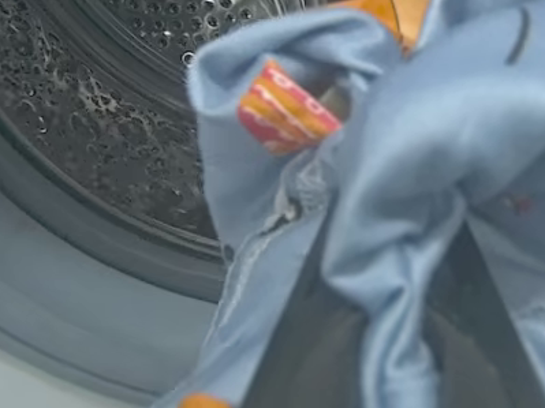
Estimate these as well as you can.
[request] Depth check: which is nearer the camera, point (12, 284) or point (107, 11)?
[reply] point (12, 284)
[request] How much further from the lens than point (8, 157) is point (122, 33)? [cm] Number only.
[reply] 19.3
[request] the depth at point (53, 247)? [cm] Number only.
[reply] 28.8
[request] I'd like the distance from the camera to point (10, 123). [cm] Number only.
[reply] 30.3
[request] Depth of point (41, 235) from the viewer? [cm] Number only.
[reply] 28.6
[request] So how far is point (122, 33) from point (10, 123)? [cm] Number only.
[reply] 20.1
